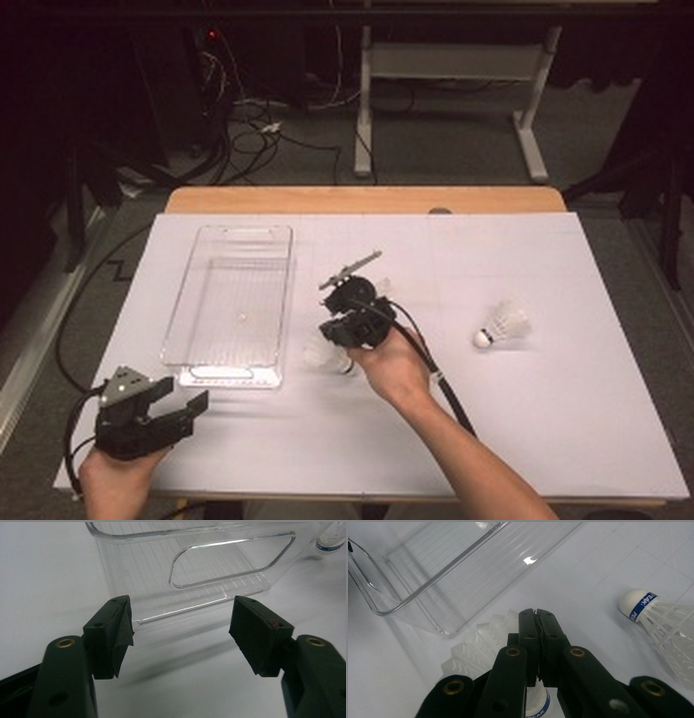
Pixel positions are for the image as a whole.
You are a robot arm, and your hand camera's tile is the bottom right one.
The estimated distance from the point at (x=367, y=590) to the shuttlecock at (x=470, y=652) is 160 millimeters.
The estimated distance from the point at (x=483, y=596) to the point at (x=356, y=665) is 151 millimeters.
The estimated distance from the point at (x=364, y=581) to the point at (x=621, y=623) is 295 millimeters.
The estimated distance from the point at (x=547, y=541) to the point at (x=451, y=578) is 116 millimeters.
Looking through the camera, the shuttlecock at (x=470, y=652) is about 167 millimeters away.
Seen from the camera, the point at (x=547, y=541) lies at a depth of 198 millimeters.
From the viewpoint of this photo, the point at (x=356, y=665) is 185 millimeters away.
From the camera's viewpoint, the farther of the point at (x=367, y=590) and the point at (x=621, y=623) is the point at (x=367, y=590).
